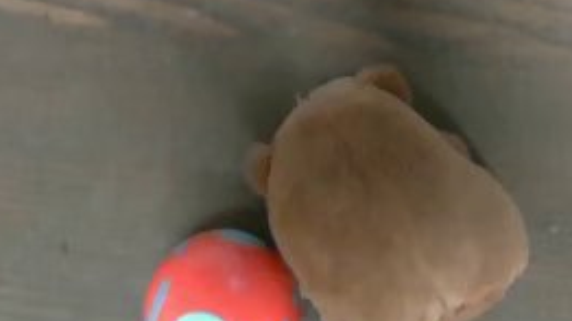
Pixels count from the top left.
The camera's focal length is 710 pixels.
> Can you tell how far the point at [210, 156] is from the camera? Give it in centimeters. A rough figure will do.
32 cm
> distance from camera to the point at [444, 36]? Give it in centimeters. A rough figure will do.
33 cm
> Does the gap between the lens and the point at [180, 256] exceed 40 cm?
no
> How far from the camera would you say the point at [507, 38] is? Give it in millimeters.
330 mm
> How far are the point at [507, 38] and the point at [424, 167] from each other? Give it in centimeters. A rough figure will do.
13 cm
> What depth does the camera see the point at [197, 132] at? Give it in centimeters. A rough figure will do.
33 cm
